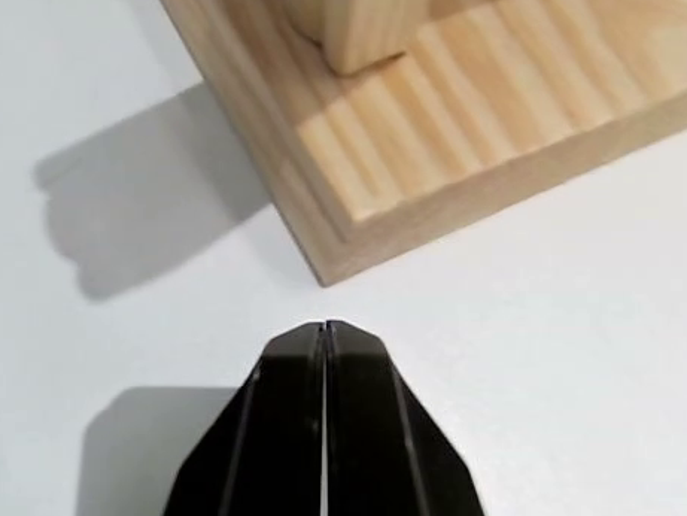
1. How much further away from here is pixel column 85, row 9 than pixel column 532, row 281, in cm? Answer in JSON.
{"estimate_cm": 2.1}
2. camera to pixel column 677, row 248 distance pls
Answer in cm. Answer in JSON.
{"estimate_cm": 14.5}
3. In this photo, does pixel column 382, row 372 lie less than 5 centimeters from the point the shot was taken from? Answer in JSON.
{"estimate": false}
4. What is the Euclidean distance between pixel column 677, row 248 and pixel column 412, row 285, in cm? Answer in JSON.
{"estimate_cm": 8.6}
5. Find the distance between pixel column 377, row 185 and the camera. Answer in cm. Answer in JSON.
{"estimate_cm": 10.2}
6. What's the straight distance from pixel column 382, row 372 over to pixel column 91, row 267, in cm? Answer in JSON.
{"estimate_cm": 8.7}
7. Report the depth value at pixel column 91, row 267. Answer in cm. Answer in JSON.
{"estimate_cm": 11.8}
